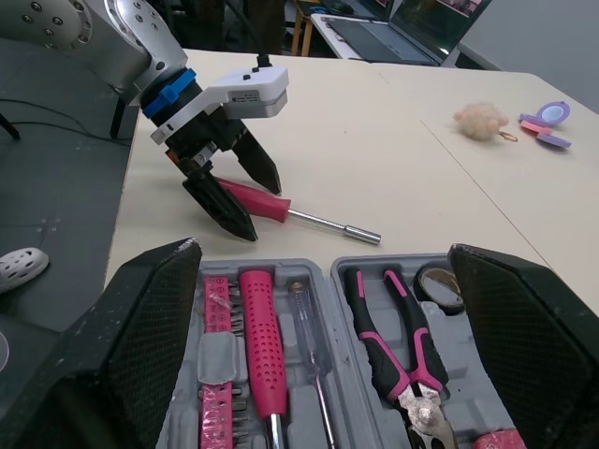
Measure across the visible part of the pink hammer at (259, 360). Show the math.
Real size: about 2.2 cm
Endpoints: (247, 362), (283, 357)
Size in pixels = sqrt((283 - 247)^2 + (362 - 357)^2) = 36 px
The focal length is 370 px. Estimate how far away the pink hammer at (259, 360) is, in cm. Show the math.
Depth = focal length * real size / size in pixels = 370 * 2.2 / 36 = 22.6 cm
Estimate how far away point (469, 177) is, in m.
0.444
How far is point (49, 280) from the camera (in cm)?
100.2
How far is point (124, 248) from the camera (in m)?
0.290
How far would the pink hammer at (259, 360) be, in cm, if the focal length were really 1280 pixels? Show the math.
Depth = focal length * real size / size in pixels = 1280 * 2.2 / 36 = 78.2 cm
